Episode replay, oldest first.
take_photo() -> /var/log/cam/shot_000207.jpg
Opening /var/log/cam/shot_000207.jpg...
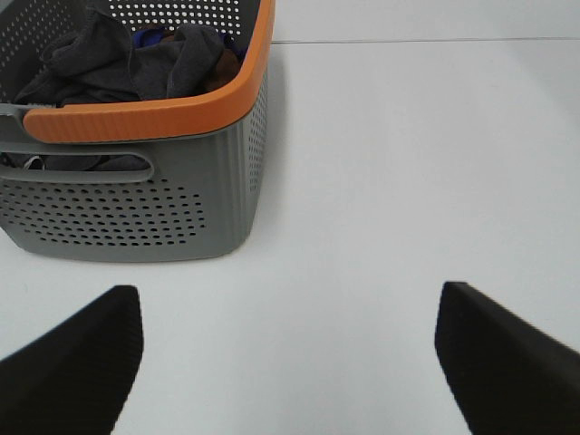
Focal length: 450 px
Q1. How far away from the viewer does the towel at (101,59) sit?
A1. 45.8cm

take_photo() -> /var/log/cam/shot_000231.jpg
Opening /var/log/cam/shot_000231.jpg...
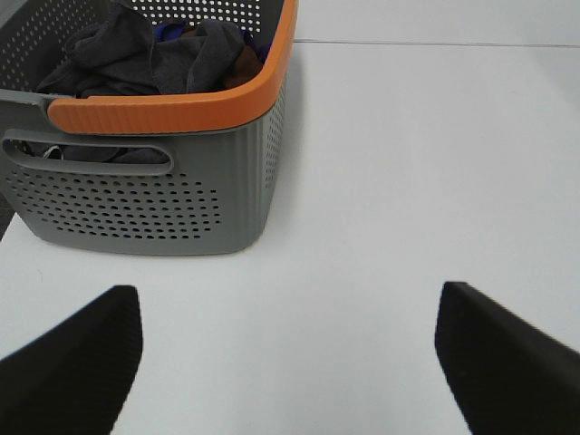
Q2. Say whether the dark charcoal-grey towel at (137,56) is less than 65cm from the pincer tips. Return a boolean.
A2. true

